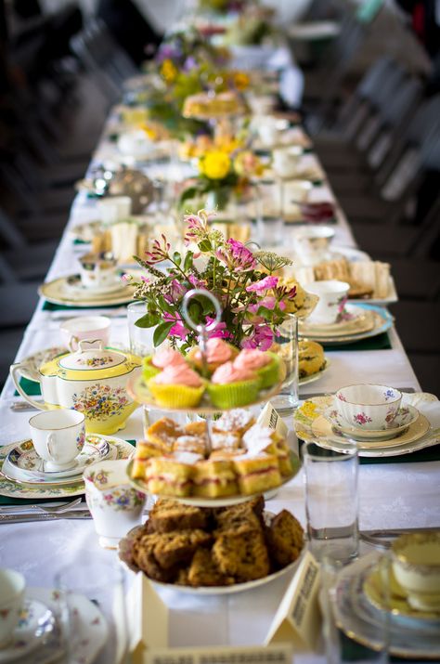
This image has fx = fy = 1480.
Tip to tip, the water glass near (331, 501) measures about 0.14 m.
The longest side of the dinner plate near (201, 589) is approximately 0.21 m.
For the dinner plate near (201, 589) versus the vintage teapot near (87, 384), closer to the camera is the dinner plate.
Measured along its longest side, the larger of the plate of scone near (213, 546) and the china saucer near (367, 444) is the plate of scone.
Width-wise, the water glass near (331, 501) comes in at 0.07 m.
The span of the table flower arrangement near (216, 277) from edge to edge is 0.26 m.
